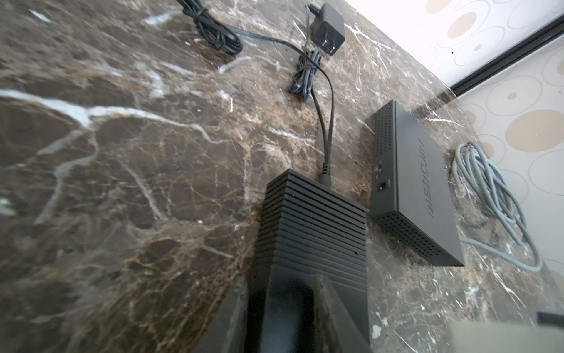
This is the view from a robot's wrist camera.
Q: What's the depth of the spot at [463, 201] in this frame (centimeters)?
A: 31.9 cm
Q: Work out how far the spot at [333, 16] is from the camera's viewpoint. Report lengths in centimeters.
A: 25.0 cm
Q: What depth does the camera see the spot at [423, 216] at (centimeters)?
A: 18.2 cm
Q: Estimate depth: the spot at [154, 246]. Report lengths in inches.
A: 3.6 in
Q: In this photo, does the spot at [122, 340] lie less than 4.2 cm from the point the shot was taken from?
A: no
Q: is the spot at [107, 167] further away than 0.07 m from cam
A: yes
